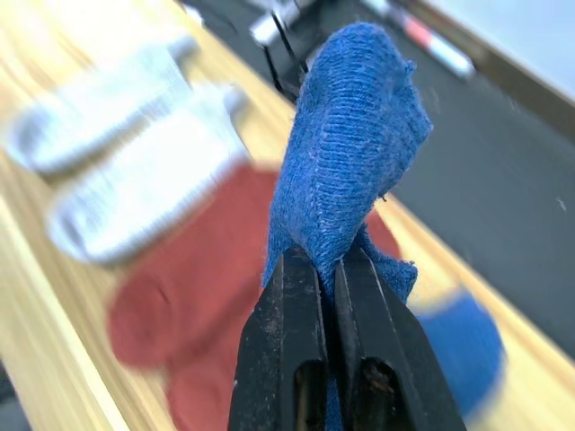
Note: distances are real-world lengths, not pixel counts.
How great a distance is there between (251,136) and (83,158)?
15.0 cm

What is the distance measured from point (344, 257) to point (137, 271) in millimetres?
224

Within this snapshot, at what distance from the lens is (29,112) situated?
0.309 meters

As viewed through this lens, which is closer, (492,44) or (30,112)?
(30,112)

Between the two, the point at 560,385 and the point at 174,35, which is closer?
the point at 560,385

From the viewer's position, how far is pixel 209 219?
0.873 ft

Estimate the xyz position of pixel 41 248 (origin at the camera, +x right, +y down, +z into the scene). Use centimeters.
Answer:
(-19.6, 2.6, 28.1)

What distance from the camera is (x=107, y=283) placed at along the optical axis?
0.873 feet

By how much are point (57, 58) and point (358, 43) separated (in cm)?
38.7

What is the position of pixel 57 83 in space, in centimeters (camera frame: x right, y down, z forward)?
(-22.3, -13.1, 34.1)

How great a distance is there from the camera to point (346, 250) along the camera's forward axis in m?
0.080

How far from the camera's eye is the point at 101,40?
0.353 metres

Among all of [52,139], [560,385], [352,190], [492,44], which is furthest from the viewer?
[492,44]

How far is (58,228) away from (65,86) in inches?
6.22

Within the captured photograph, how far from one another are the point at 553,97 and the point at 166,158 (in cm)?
109.2

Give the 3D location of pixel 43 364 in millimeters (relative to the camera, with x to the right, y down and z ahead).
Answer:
(-178, 109, 258)

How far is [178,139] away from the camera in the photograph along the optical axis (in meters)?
0.291

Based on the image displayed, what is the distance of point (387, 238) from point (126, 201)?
0.203m

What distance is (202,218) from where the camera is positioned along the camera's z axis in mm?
268

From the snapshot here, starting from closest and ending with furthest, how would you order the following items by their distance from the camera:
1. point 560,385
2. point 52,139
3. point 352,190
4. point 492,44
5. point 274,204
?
point 352,190
point 274,204
point 560,385
point 52,139
point 492,44

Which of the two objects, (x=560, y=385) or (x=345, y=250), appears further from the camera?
(x=560, y=385)

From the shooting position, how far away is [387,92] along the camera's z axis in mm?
82

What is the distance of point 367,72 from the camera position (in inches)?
3.14
